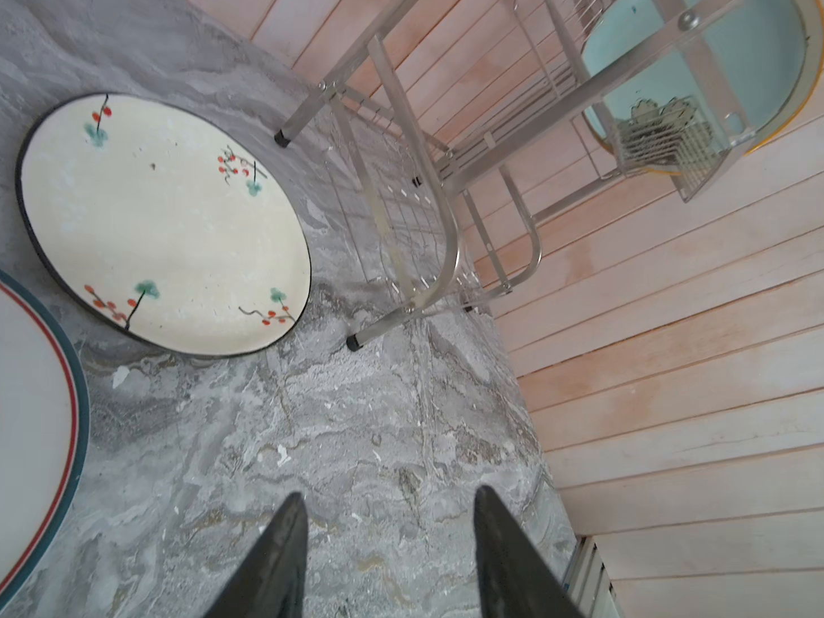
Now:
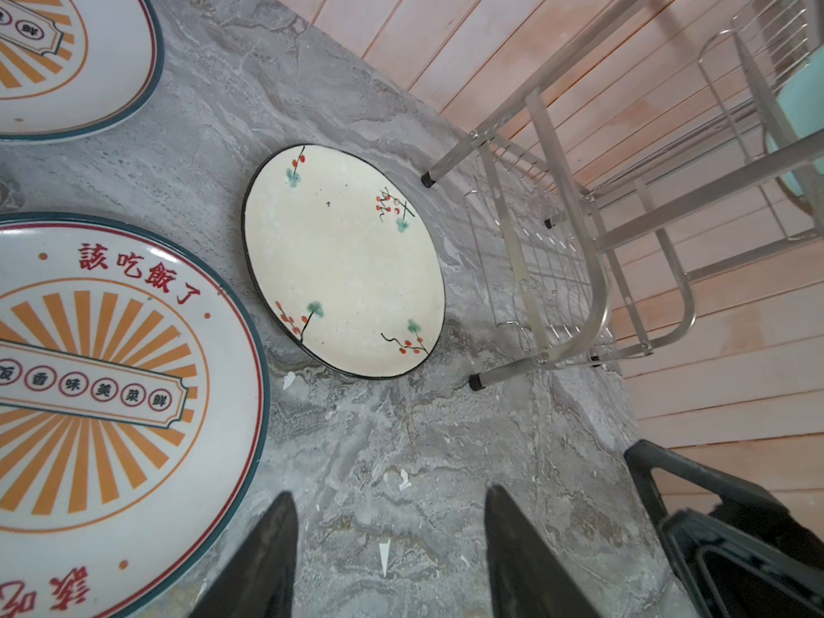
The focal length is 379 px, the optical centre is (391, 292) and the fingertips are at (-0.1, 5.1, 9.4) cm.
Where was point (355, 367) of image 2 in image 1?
[207, 347]
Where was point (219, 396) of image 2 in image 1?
[10, 413]
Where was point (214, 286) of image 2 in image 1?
out of view
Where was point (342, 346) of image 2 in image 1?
[188, 327]
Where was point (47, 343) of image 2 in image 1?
out of view
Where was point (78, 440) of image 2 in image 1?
out of view
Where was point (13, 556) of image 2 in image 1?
out of view
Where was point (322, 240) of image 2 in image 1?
[148, 209]
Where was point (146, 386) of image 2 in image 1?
out of view
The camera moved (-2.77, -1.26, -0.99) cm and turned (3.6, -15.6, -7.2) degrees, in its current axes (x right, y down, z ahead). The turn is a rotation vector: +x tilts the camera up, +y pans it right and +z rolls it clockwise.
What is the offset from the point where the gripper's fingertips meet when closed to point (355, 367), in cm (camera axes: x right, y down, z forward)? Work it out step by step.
Same point in image 1: (207, 347)
Lens distortion: small
Corrected for the turn = (207, 347) rotated by (-3.6, 15.6, 7.2) degrees = (315, 350)
Disparity in x = 315 - 355 = -40 px
Pixels from centre = 315 - 391 = -76 px
Depth = (focal length × move right - pixels from centre × move ahead) / disparity = (379 × (-2.77) - (-76) × (-0.99)) / (-40) = (-1049.83 - 75.24) / (-40) = -1125.07 / (-40) = 28.1 cm
Right of the camera ≈ -2.7 cm
Down from the camera ≈ 5.1 cm
From the fingertips = (right, down, depth) - fingertips = (-2.7, 5.1, 28.1) - (-0.1, 5.1, 9.4) = (-2.6, 0.0, 18.7) cm
Would closing now pinch that exact spot? no
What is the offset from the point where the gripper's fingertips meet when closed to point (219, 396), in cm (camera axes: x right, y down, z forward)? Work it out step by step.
Same point in image 1: (10, 413)
Lens distortion: small
Corrected for the turn = (10, 413) rotated by (-3.6, 15.6, 7.2) degrees = (162, 379)
Disparity in x = 162 - 219 = -57 px
Pixels from centre = 162 - 391 = -229 px
Depth = (focal length × move right - pixels from centre × move ahead) / disparity = (379 × (-2.77) - (-229) × (-0.99)) / (-57) = (-1049.83 - 226.71) / (-57) = -1276.54 / (-57) = 22.4 cm
Right of the camera ≈ -10.2 cm
Down from the camera ≈ 5.7 cm
From the fingertips = (right, down, depth) - fingertips = (-10.2, 5.7, 22.4) - (-0.1, 5.1, 9.4) = (-10.1, 0.6, 13.0) cm
Would closing now pinch that exact spot? no
